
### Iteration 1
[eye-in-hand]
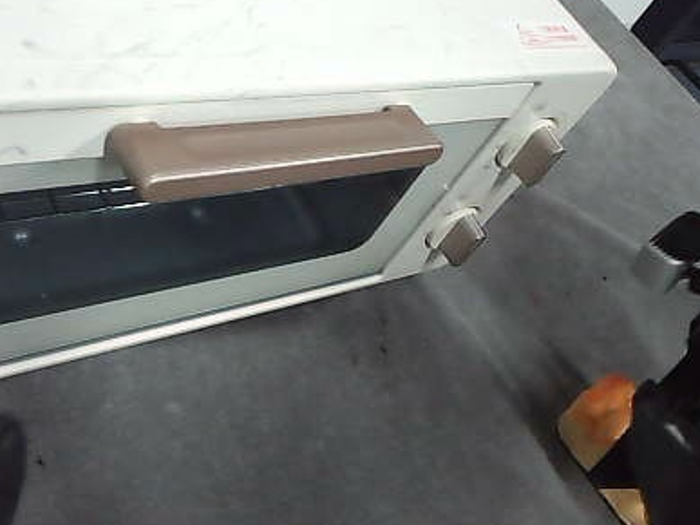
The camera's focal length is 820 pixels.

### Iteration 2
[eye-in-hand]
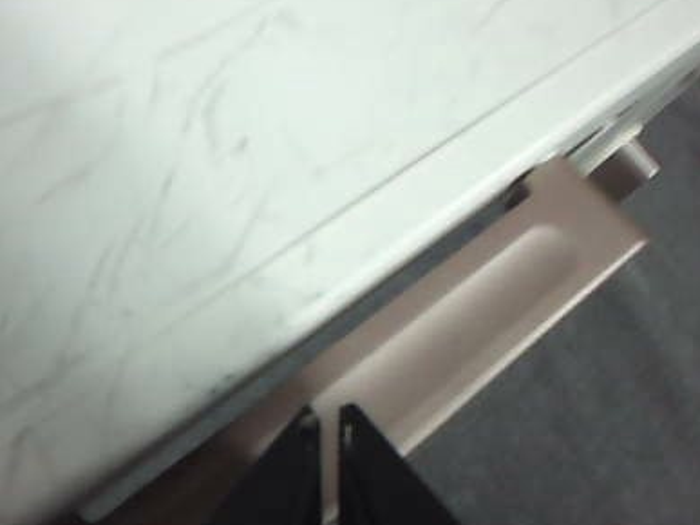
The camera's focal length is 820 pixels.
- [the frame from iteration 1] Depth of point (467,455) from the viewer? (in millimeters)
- 498 millimetres
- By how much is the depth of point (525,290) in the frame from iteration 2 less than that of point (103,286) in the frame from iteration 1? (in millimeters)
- 190 millimetres
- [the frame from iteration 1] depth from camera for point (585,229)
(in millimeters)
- 704 millimetres
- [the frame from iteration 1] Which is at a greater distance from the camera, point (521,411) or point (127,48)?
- Point (521,411)
